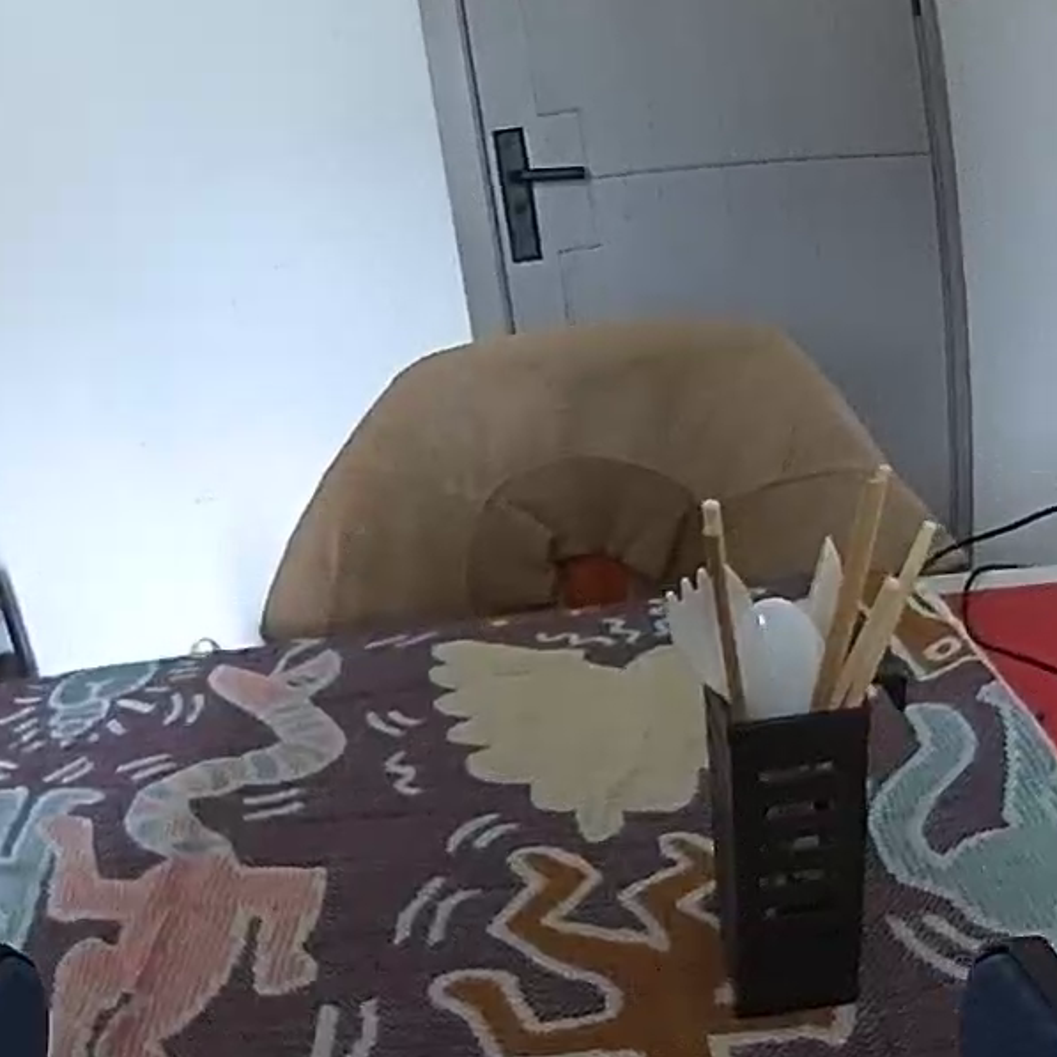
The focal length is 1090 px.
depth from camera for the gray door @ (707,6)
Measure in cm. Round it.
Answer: 160 centimeters
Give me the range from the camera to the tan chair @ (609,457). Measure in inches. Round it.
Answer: 35 inches
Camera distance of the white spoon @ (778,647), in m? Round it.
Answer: 0.32 meters
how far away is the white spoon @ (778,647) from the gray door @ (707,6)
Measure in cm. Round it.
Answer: 169 centimeters
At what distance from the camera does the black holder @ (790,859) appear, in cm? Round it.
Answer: 35 centimeters
